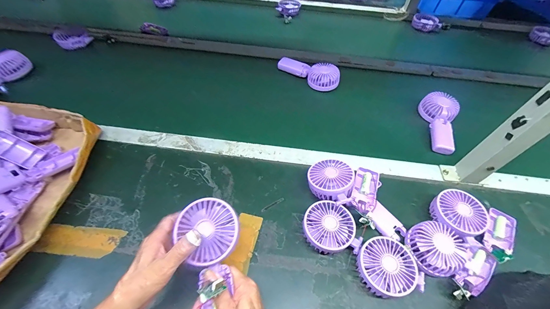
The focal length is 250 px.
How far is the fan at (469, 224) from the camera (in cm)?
45.8
